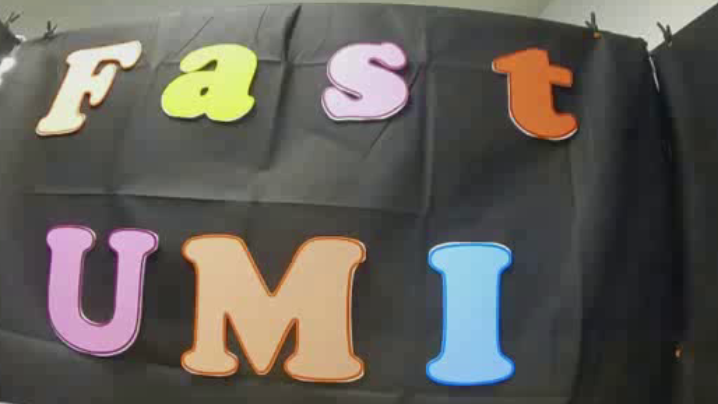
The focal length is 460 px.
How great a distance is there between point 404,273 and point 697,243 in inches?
22.60

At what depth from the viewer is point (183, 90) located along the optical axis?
0.924m

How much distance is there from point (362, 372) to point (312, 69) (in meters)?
0.669

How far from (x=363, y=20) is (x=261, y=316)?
0.748 meters

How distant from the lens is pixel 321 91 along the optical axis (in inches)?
35.13

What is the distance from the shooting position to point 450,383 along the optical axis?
0.654m

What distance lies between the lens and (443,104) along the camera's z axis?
2.831ft

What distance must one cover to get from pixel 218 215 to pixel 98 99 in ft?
1.635

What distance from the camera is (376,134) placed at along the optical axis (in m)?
0.843

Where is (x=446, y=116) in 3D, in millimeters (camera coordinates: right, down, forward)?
(162, -187, 850)

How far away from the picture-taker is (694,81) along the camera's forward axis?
0.779 m

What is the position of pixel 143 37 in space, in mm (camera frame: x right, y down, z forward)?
(-535, -498, 1013)

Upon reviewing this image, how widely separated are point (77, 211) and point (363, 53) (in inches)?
27.13

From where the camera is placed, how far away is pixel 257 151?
841 millimetres

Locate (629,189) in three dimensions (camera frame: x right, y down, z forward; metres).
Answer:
(0.512, -0.049, 0.777)

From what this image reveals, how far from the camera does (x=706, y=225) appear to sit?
69.5 centimetres

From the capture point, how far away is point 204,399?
0.661 m

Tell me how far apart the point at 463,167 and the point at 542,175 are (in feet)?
0.492
